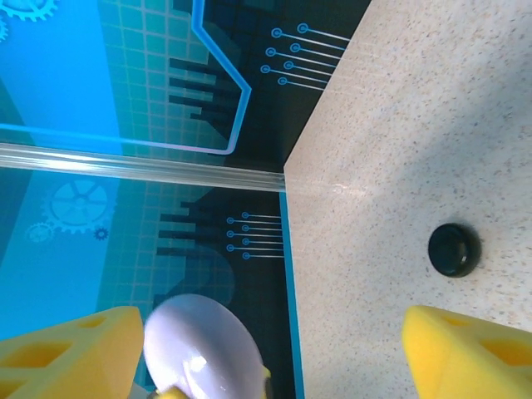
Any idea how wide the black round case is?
Approximately 1.7 in
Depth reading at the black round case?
Approximately 11.1 in
